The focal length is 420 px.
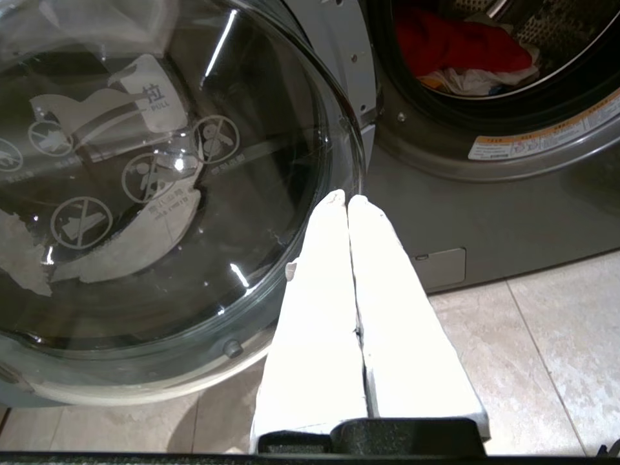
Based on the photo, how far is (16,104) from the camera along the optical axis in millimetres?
318

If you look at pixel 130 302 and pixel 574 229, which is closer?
pixel 130 302

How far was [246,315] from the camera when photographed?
0.492 m

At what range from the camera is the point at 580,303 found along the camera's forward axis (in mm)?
788

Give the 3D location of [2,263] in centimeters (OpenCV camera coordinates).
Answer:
(-26.7, 2.7, 36.2)

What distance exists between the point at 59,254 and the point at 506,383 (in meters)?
0.708

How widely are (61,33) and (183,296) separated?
0.274 m

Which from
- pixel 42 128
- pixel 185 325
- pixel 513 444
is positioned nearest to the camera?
pixel 42 128

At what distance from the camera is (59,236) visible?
382mm

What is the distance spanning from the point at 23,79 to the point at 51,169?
0.073 metres

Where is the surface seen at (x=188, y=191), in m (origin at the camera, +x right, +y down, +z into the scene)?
(-0.124, -0.042, 0.430)

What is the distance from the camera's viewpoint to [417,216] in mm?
705

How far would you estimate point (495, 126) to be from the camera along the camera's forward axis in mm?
635

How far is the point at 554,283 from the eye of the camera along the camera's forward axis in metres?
0.828

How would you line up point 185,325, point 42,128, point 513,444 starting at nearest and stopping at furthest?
point 42,128
point 185,325
point 513,444

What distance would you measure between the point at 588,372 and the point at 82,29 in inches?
33.19

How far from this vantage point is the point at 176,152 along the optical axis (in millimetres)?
408

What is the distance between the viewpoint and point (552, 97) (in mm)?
646

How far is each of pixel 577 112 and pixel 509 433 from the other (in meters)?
0.511

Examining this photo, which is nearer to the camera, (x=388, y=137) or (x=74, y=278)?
(x=74, y=278)

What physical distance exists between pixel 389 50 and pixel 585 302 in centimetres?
60.4

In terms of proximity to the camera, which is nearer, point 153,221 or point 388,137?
point 153,221

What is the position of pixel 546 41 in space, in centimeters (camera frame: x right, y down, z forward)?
(48.1, -39.0, 86.5)
